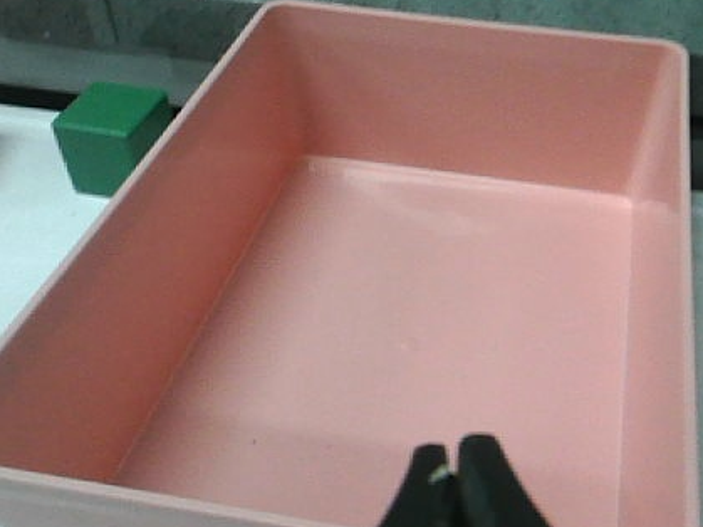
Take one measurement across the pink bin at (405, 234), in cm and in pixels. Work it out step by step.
True size ~ 24.6 cm
Edge pixels: (14, 324), (690, 307)
Size in the image = sqrt((690 - 14)**2 + (324 - 307)**2) = 676 px
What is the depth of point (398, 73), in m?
0.49
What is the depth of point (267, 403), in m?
0.39
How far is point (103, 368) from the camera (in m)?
0.34
